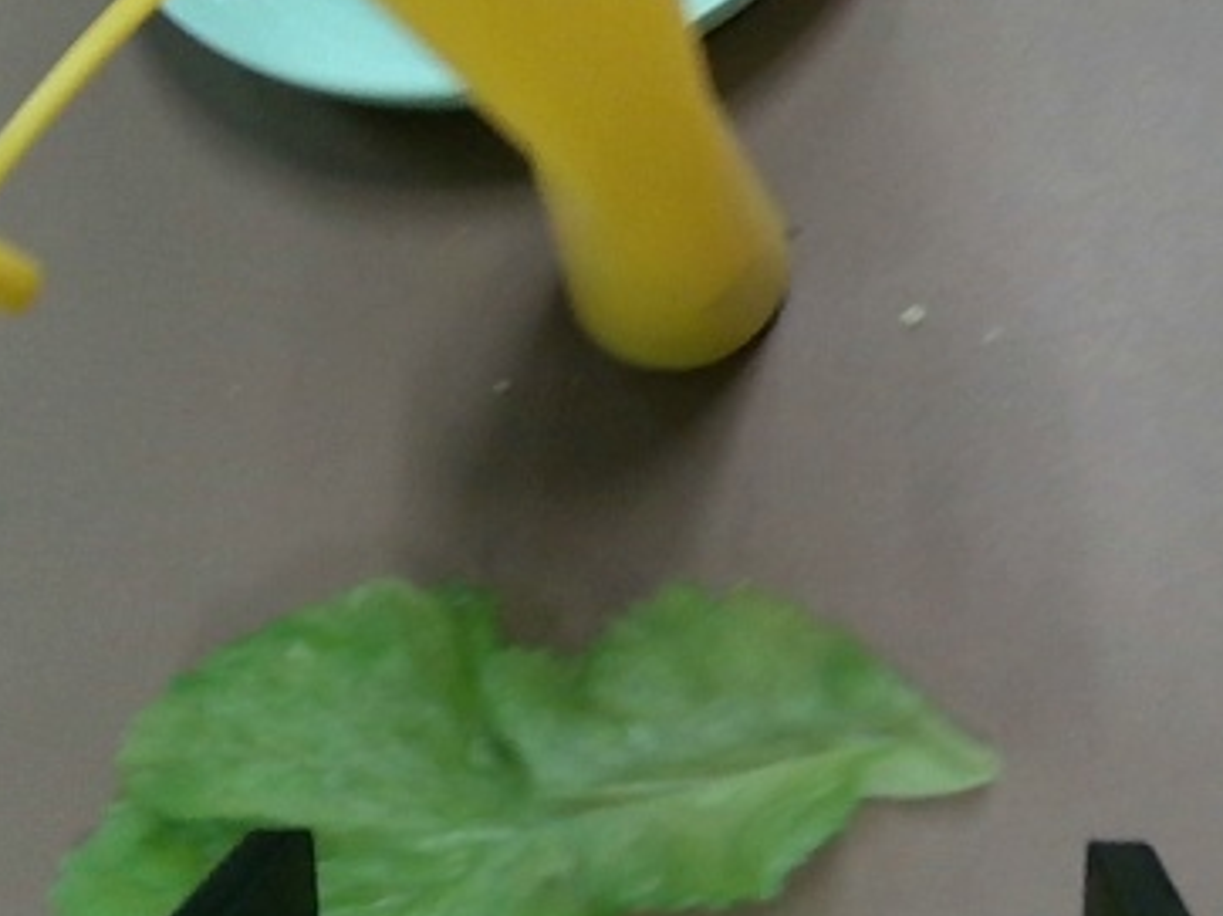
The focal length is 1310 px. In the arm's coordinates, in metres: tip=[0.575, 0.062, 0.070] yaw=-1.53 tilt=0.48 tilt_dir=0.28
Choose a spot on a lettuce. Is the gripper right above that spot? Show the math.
Lettuce: pixel (471, 823)
Going straight down, the gripper lands at: (779, 868)
Gap right in the image ≈ -0.056 m
Gap up in the image ≈ 0.008 m
Image right, in the arm's axes = (cos(yaw), sin(yaw)) = (cos(-1.53), sin(-1.53)) = (0.041, -0.999)
Image up, in the arm's axes = (-sin(yaw), cos(yaw)) = (0.999, 0.041)
Move = gap right * image right + gap up * image up = -0.056 * (0.041, -0.999) + 0.008 * (0.999, 0.041) = (0.006, 0.056) m
Target = tip + move = (0.575, 0.062) + (0.006, 0.056) = (0.581, 0.118) m
Length of the move = sqrt(0.006^2 + 0.056^2) = 0.056 m
Lined up (within 0.02 m)? 0.056 >= 0.02, so no
